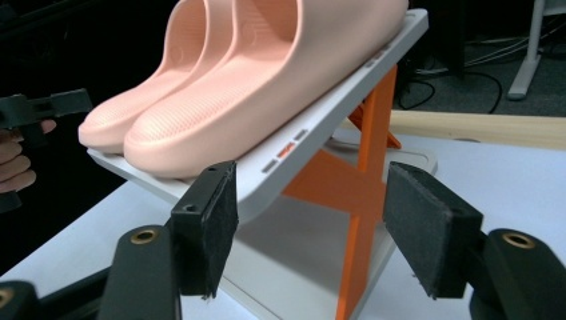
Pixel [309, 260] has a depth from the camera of 0.291 metres.
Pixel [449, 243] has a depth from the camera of 0.068 metres.
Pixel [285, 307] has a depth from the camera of 0.261 metres.
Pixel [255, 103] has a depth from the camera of 0.160 metres.
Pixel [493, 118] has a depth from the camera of 0.403 metres.
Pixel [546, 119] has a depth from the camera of 0.368 metres.
